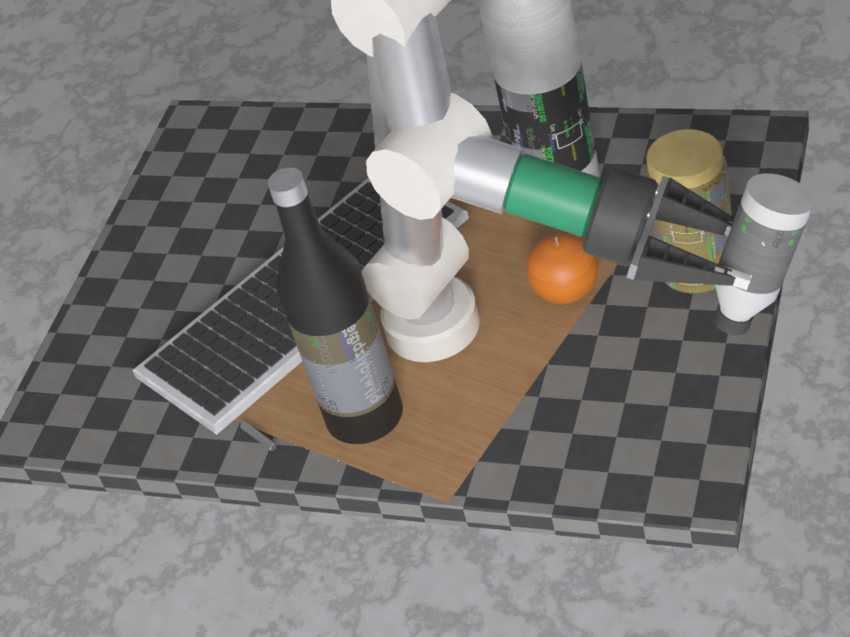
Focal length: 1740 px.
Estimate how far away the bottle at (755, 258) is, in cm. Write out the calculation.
Actual size ≈ 13.7 cm
Endpoints: (728, 333), (786, 177)
Size in pixels = √((786 - 728)² + (333 - 177)²) = 166 px
Depth = focal length × actual size / size in pixels = 1740 × 13.7 / 166 = 143.6 cm
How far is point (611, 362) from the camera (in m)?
1.638
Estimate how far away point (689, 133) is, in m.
1.610
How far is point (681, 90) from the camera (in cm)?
302.3
